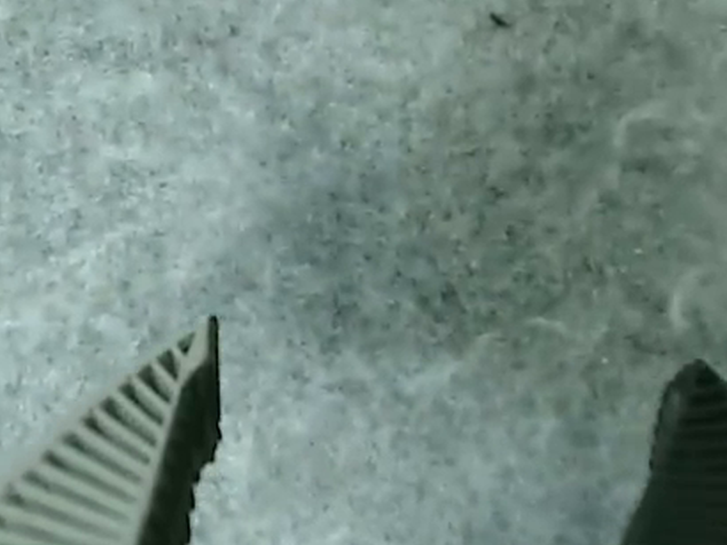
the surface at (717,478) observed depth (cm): 9.6
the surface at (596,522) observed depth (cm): 15.5
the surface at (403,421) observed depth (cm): 15.0
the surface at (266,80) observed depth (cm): 14.0
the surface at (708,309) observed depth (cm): 15.0
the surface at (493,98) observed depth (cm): 14.3
